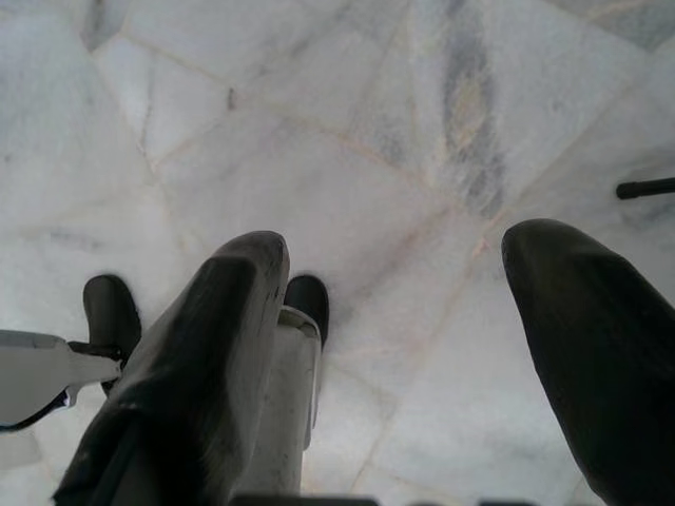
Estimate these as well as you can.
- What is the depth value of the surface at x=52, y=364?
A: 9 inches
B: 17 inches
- B
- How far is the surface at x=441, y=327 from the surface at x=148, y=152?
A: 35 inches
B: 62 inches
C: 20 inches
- C
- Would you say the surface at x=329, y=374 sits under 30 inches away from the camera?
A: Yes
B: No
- A
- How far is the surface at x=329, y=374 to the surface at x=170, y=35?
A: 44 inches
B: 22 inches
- B
